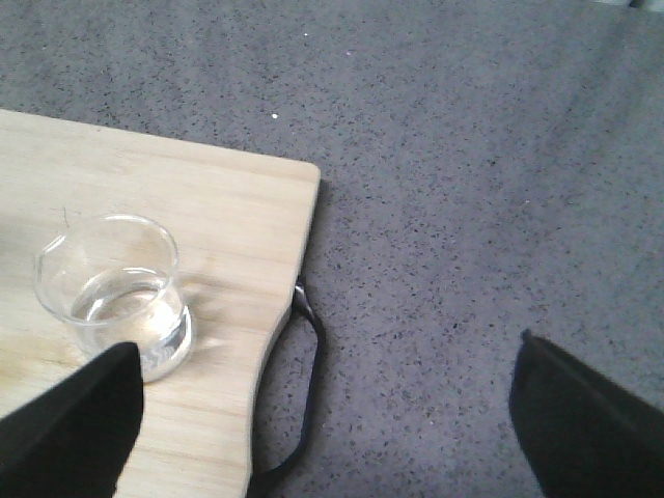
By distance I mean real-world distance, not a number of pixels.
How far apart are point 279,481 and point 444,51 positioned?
1.187ft

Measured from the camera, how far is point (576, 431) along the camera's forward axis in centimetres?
8.2

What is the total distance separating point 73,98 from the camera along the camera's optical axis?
353mm

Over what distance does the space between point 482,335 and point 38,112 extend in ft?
1.032

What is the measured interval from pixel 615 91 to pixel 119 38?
401 mm

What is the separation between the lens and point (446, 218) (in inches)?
12.53

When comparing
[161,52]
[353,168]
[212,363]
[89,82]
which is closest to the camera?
[212,363]

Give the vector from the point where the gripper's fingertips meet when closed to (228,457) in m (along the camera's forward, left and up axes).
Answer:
(0.085, 0.043, -0.055)

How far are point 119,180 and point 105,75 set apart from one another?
12.8cm

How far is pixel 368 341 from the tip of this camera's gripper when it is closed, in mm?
146

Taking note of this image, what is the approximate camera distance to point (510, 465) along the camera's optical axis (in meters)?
0.229

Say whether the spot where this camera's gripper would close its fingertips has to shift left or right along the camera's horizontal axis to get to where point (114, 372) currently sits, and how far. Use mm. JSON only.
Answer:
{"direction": "left", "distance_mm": 41}

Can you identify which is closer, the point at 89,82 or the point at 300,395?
the point at 300,395

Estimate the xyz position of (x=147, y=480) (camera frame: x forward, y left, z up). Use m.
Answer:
(0.101, 0.037, -0.048)

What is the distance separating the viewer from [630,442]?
7.3 centimetres

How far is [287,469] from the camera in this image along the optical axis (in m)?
0.215

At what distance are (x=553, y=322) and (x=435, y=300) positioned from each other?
0.065m

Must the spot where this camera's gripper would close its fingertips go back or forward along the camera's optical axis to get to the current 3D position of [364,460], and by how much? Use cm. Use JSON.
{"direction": "forward", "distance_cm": 10.8}

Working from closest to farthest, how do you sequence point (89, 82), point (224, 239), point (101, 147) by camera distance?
1. point (224, 239)
2. point (101, 147)
3. point (89, 82)

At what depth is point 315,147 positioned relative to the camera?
34.6cm

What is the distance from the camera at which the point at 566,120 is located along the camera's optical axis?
391mm

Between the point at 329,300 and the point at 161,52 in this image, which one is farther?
the point at 161,52

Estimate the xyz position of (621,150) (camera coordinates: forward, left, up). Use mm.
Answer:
(375, -210, 64)

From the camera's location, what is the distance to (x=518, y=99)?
1.324 ft

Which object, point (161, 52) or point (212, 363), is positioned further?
point (161, 52)

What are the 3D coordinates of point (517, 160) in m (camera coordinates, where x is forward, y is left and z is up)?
(0.358, -0.127, 0.054)

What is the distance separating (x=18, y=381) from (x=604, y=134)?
15.78 inches
